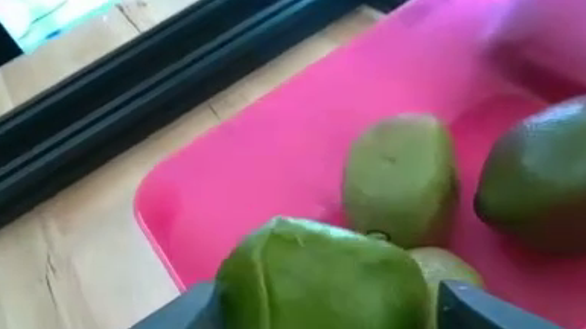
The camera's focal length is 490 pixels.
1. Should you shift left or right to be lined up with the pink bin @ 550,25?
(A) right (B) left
A
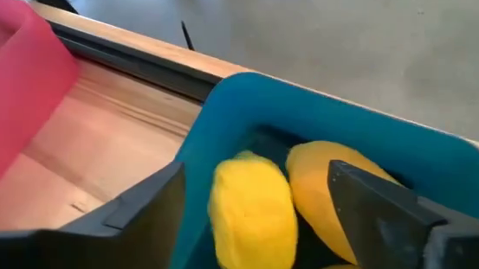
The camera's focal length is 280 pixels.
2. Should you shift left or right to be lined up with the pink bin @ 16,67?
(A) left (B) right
A
